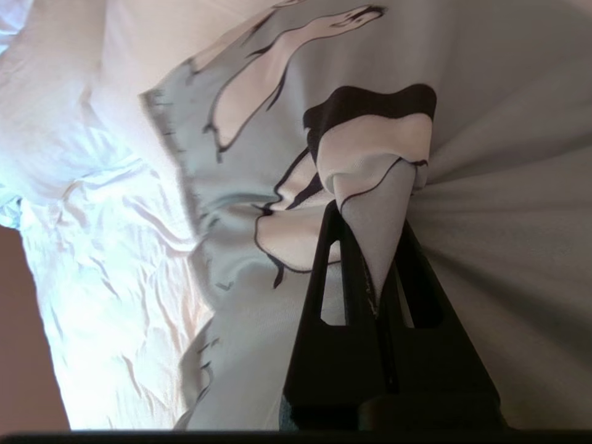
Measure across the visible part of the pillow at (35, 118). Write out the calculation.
Physical span ~ 49.3 cm
Edges: (20, 32), (51, 201)
Span in the image = sqrt((51 - 20)**2 + (201 - 32)**2) = 172 px
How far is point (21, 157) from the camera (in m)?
1.07
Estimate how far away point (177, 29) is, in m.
0.62
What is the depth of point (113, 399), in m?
1.09
